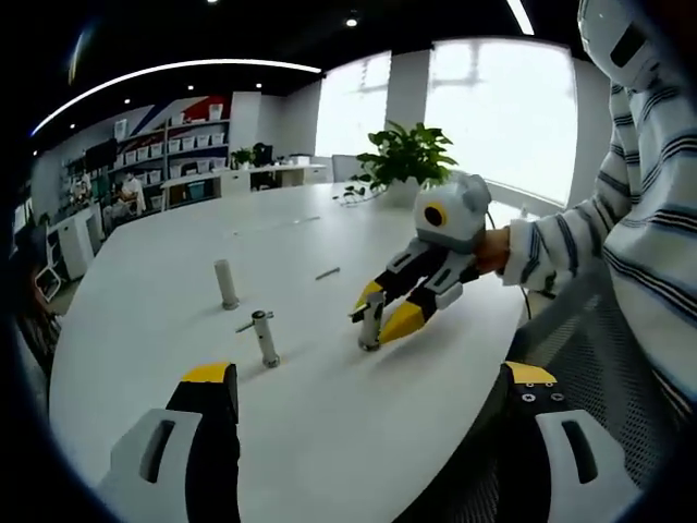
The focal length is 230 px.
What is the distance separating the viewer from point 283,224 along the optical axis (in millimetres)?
588

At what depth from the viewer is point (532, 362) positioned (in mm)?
239

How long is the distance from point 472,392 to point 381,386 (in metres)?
0.094

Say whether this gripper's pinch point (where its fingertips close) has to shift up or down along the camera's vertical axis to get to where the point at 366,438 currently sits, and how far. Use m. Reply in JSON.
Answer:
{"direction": "down", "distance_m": 0.081}

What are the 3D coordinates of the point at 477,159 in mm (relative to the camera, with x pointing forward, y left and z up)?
(2057, -1203, 1138)

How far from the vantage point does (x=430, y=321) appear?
29.2 centimetres

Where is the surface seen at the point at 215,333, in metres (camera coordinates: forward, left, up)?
(0.228, 0.180, -0.081)

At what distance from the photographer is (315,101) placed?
3586 millimetres

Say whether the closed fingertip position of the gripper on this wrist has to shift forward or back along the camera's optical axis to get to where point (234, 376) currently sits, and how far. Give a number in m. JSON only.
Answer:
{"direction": "back", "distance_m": 0.020}

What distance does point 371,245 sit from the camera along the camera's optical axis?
0.506m

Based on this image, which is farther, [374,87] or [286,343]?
[374,87]

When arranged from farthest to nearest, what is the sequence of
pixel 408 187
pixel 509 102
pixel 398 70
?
pixel 398 70
pixel 509 102
pixel 408 187

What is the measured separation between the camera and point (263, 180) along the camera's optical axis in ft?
11.793

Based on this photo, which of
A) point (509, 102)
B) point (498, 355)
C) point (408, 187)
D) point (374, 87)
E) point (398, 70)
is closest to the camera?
point (498, 355)

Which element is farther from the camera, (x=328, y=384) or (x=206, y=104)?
(x=206, y=104)

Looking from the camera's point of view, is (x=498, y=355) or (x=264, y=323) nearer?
(x=264, y=323)

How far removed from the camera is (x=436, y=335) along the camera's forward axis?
0.269 metres

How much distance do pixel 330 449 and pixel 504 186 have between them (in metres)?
2.454

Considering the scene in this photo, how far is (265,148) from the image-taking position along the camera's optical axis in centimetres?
314.2

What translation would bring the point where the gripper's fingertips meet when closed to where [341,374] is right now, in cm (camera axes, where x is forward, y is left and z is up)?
(9.4, 2.6, -4.7)

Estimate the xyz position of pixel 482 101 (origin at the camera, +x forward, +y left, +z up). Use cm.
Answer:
(175.9, -126.8, 176.1)

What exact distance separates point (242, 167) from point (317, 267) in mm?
3200

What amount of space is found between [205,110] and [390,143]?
505.4 centimetres

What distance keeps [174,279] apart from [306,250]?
0.894 ft

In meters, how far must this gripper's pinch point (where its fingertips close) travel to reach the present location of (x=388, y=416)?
0.092

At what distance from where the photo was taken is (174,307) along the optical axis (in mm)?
249

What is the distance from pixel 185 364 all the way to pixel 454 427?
277 millimetres
